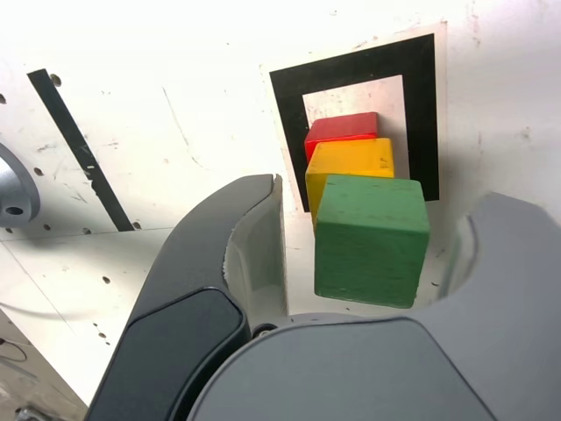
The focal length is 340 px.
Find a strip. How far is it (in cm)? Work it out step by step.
Location: (41, 82)
Opposite edges: (35, 71), (126, 230)
Apparent size = √((126 - 35)² + (230 - 71)²) = 183 px
Real size ≈ 14.9 cm
Depth = focal length × real size / apparent size = 340 × 14.9 / 183 = 27.7 cm
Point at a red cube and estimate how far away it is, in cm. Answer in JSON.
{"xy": [355, 126], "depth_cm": 19.8}
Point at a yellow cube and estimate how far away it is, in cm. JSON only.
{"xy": [369, 157], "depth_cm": 16.7}
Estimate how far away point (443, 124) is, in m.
0.209
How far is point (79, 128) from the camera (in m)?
0.279
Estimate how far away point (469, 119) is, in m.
0.204
